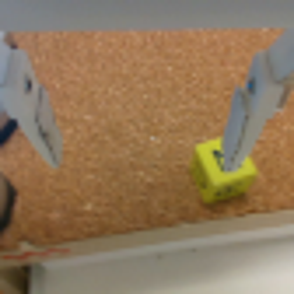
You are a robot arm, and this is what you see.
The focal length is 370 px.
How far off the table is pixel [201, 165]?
26 mm

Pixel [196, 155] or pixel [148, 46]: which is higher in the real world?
pixel [196, 155]

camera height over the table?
264 mm

